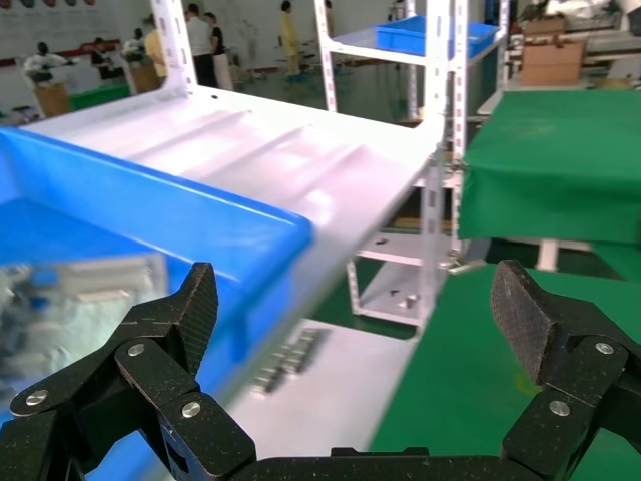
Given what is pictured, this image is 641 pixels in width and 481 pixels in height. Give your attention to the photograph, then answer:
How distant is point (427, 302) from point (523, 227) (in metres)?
0.751

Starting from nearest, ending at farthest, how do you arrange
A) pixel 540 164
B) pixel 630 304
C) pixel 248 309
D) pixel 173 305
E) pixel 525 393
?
pixel 173 305 < pixel 248 309 < pixel 525 393 < pixel 630 304 < pixel 540 164

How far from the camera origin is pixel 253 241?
1.051 ft

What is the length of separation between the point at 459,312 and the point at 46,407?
0.683 metres

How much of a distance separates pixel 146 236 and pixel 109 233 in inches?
1.89

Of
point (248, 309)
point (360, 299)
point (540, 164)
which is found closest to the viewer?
point (248, 309)

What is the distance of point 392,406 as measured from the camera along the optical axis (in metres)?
0.558

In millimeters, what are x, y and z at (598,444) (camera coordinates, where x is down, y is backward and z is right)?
(231, -484, 315)

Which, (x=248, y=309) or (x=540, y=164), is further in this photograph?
(x=540, y=164)

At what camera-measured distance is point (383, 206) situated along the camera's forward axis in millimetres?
443

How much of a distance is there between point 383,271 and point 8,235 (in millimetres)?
1834

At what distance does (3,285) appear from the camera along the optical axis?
32.4cm

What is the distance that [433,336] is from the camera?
2.173ft

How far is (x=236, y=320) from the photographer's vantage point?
9.28 inches

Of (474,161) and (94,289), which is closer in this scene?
(94,289)

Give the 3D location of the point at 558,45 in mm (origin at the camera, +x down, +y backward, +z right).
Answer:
(-1350, -3005, 1649)

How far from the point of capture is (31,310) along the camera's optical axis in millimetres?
317

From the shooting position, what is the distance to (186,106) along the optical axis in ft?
2.532

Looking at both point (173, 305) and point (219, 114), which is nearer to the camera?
point (173, 305)

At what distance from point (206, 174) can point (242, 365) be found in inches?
12.86

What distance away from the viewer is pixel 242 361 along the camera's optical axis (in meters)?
0.261

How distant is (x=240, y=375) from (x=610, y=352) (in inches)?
8.06

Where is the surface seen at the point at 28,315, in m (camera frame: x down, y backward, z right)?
(0.054, -0.313, -0.211)
